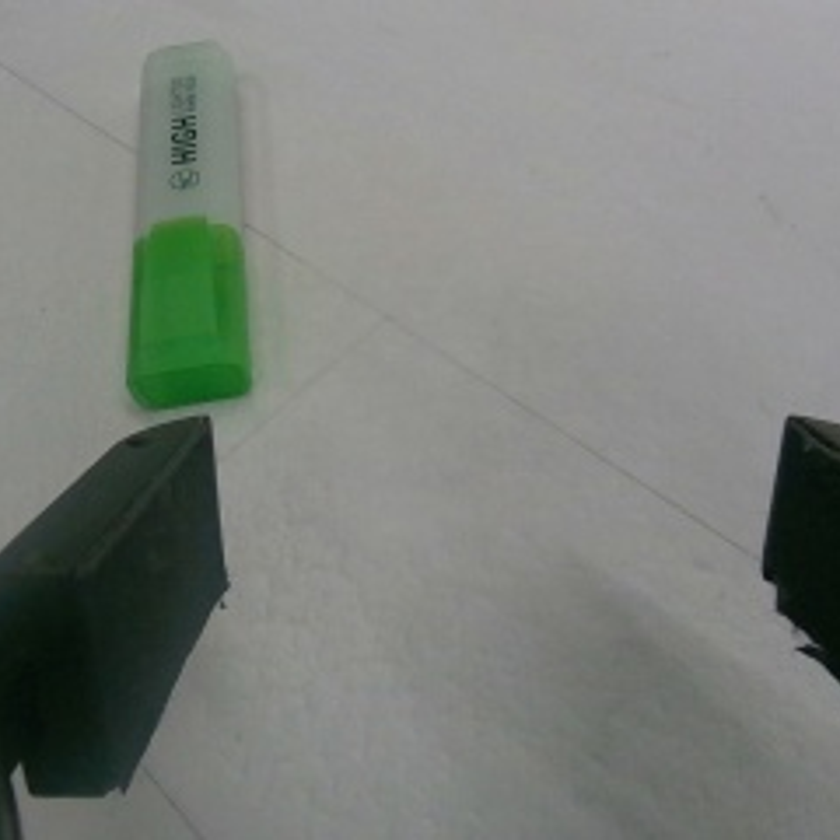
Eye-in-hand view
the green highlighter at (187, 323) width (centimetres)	2.3
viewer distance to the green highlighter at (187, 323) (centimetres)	15.3
